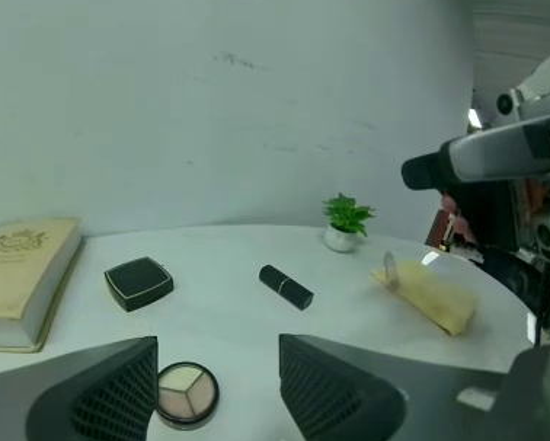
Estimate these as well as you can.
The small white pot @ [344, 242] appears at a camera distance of 16.0 inches.
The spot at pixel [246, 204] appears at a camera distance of 18.4 inches.
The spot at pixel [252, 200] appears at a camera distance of 18.6 inches.
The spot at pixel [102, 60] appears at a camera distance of 8.5 inches.
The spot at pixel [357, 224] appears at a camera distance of 15.4 inches.
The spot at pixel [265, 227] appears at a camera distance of 18.5 inches.
